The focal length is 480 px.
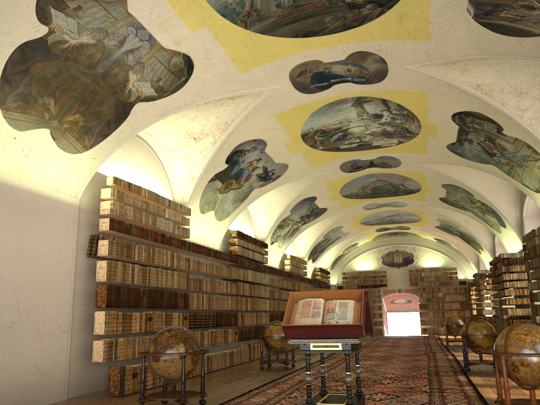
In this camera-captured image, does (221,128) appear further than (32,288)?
Yes

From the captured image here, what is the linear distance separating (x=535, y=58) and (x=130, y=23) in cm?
764

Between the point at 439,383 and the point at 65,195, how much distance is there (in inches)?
361

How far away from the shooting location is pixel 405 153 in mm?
17912

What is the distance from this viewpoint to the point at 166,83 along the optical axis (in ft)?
35.0

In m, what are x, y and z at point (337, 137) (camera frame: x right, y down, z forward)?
(2.28, -2.20, 16.43)

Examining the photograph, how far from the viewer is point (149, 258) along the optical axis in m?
12.1

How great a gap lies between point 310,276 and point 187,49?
79.4 ft

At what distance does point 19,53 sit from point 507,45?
29.0 ft

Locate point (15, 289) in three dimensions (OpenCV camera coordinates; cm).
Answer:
(-462, 157, 875)

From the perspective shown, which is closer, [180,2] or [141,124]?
[180,2]

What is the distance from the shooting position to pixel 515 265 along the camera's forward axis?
20.8 m

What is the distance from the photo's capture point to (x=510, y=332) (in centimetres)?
708

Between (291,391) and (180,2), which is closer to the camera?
(180,2)

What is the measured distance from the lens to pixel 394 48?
35.6ft

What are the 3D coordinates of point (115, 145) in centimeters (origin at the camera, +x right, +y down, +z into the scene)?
(-350, -130, 1104)

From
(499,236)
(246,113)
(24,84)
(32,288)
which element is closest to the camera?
(24,84)

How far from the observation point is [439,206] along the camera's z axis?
25.0 metres

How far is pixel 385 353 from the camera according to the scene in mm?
19233

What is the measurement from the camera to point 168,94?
11.0m

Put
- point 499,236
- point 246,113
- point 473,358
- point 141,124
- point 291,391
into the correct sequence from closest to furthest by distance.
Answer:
1. point 291,391
2. point 141,124
3. point 246,113
4. point 473,358
5. point 499,236

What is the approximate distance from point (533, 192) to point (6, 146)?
1431cm

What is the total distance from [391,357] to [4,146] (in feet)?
46.4
